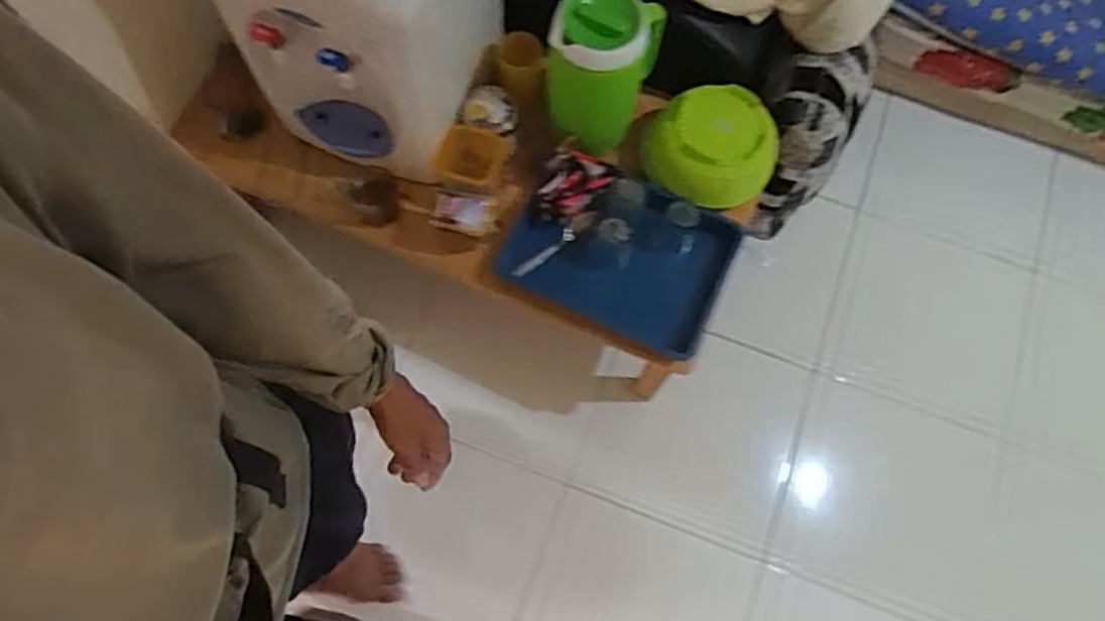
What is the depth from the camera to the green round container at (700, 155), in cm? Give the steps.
Opposite edges: (639, 149), (778, 149)
Actual size parallel to the image plane ≈ 23.6 cm
Size in pixels = 778 − 639 = 139 px
Focal length ≈ 720 px
Distance from the camera = focal length × actual size / size in pixels = 720 × 23.6 / 139 = 122.2 cm
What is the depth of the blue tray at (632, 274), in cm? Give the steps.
Opposite edges: (521, 212), (717, 300)
Actual size parallel to the image plane ≈ 35.2 cm
Size in pixels = √((717 − 521)² + (300 − 212)²) = 215 px
Distance from the camera = focal length × actual size / size in pixels = 720 × 35.2 / 215 = 117.9 cm
